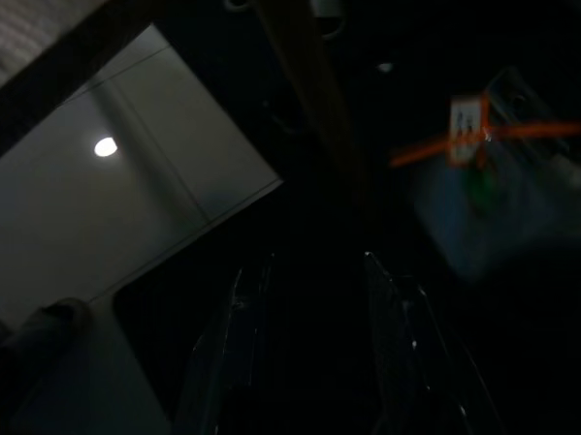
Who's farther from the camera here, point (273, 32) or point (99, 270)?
Point (99, 270).
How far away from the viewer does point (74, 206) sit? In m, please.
0.95 m.
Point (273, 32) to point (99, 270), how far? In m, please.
0.72 m.
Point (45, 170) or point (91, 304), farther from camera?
Point (45, 170).
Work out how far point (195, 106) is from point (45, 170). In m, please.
0.42 m.
